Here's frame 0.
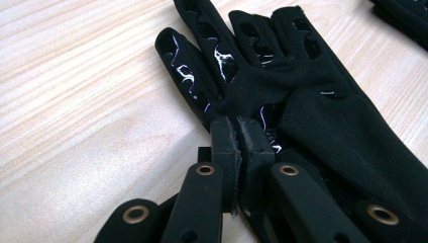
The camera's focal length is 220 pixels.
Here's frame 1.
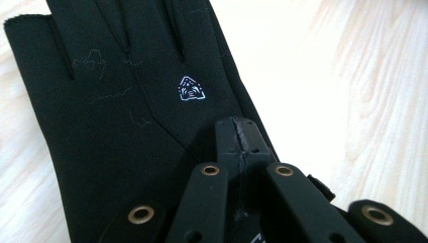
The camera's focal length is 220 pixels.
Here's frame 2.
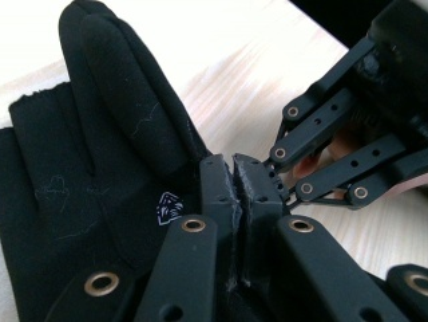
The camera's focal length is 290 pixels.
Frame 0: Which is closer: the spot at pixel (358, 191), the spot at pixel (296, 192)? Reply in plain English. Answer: Looks like the spot at pixel (296, 192).
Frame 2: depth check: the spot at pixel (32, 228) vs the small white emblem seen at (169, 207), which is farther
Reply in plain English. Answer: The small white emblem seen at (169, 207), by depth.
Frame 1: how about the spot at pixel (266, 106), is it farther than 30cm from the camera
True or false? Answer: false
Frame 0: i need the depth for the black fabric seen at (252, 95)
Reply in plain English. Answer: I'd estimate 10.8cm.
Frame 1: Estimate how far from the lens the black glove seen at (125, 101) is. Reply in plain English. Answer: It's about 10.1cm away.
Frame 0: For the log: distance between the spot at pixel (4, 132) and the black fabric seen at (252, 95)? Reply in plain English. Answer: Estimated: 12.4cm.
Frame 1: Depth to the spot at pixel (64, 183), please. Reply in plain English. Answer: Its depth is about 8.6cm.
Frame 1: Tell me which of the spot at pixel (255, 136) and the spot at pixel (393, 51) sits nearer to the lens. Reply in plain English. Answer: The closer one is the spot at pixel (255, 136).
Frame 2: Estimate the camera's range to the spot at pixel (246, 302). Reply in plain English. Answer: Depth: 8.4cm.
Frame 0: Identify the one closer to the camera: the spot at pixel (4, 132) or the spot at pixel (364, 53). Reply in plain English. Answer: The spot at pixel (4, 132) is closer to the camera.
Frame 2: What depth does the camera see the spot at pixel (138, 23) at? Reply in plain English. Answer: Maybe 22.5cm.
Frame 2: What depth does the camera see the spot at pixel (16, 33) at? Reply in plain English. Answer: 17.0cm or so.
